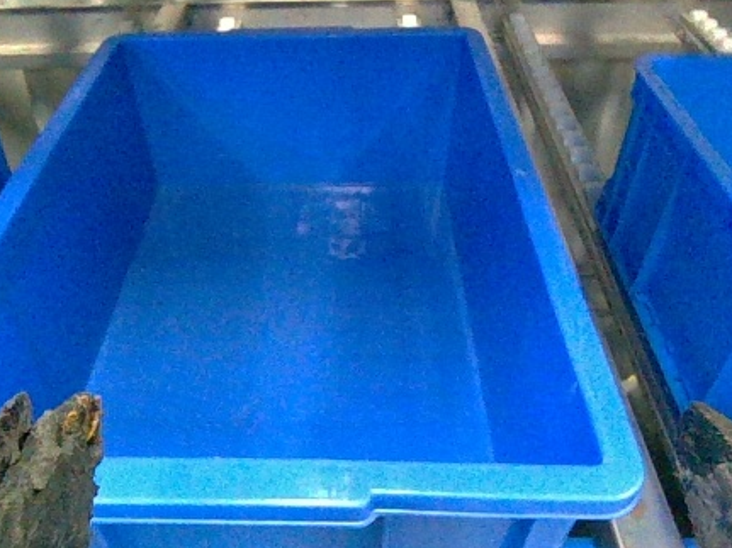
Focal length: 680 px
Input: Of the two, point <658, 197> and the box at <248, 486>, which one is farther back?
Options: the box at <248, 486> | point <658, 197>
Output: point <658, 197>
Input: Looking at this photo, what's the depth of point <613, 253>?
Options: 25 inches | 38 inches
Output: 25 inches
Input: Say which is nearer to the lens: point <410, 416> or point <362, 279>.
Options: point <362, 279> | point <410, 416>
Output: point <410, 416>
